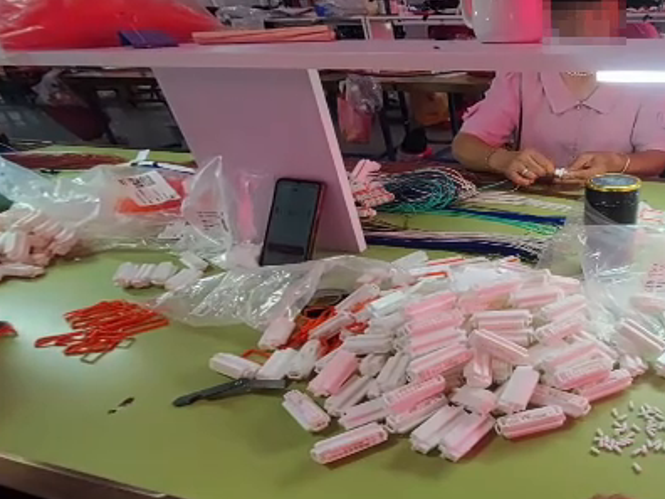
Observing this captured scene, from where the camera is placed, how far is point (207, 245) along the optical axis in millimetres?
906

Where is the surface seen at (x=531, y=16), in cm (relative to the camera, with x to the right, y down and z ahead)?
(19.9, -31.9, 54.5)

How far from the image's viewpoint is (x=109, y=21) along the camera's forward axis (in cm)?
73.9

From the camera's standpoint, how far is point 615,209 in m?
0.565

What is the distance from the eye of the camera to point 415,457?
0.433m

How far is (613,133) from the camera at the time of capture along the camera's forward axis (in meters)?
1.086

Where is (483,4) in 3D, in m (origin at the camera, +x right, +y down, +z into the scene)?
(0.150, -0.330, 0.555)

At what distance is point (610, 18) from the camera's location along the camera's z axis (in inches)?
38.42

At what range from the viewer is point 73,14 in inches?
29.20

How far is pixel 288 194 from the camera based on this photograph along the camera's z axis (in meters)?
0.814

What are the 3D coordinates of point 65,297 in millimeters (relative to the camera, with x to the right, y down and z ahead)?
(-324, 86, 873)

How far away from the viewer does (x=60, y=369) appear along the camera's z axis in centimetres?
68.7

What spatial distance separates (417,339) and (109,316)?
0.422m
